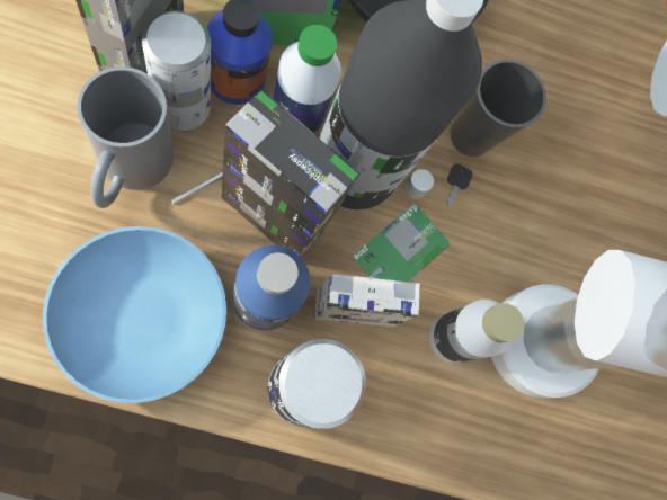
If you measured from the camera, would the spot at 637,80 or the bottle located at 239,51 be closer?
The bottle located at 239,51
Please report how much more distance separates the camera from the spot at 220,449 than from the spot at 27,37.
About 29.8 inches
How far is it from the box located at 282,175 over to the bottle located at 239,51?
About 6.5 inches
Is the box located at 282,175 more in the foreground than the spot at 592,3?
Yes
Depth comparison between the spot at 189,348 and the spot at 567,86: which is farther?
The spot at 567,86
